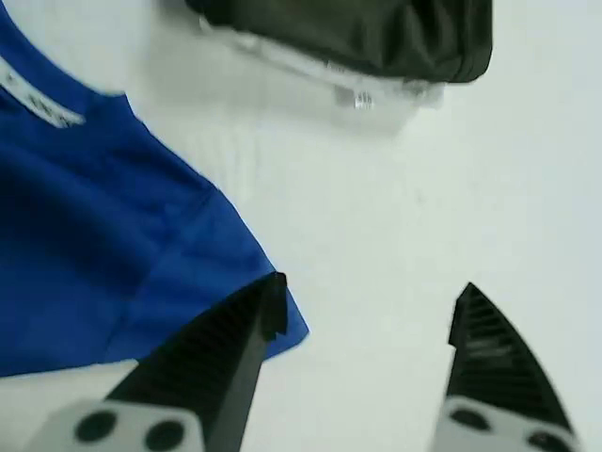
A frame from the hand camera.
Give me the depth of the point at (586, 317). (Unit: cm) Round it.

Approximately 34 cm.

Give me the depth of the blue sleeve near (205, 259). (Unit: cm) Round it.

Approximately 24 cm.

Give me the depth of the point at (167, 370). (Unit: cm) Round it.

Approximately 9 cm.

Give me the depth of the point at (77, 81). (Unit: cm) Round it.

Approximately 22 cm.

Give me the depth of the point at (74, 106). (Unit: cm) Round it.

Approximately 22 cm.

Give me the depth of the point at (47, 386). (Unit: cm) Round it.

Approximately 21 cm.

